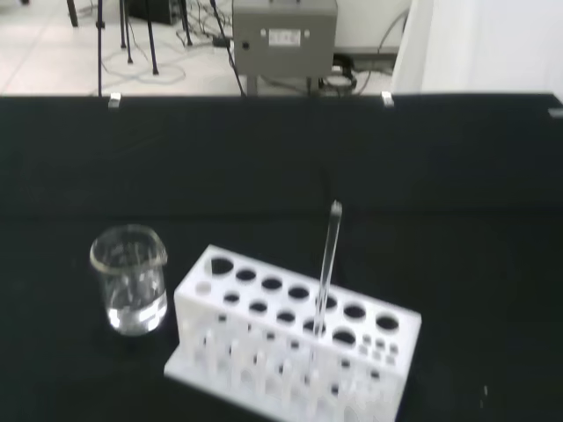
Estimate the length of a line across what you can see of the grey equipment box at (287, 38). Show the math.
Actual size: about 44.1 cm
Opposite edges: (234, 38), (333, 38)
Size in pixels = 333 - 234 = 99 px
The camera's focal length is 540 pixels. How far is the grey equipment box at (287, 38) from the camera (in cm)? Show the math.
Depth = focal length * actual size / size in pixels = 540 * 44.1 / 99 = 240.5 cm
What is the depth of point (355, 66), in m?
2.795
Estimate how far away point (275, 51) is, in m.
2.423
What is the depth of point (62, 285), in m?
0.638
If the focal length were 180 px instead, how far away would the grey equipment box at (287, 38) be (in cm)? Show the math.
Depth = focal length * actual size / size in pixels = 180 * 44.1 / 99 = 80.2 cm
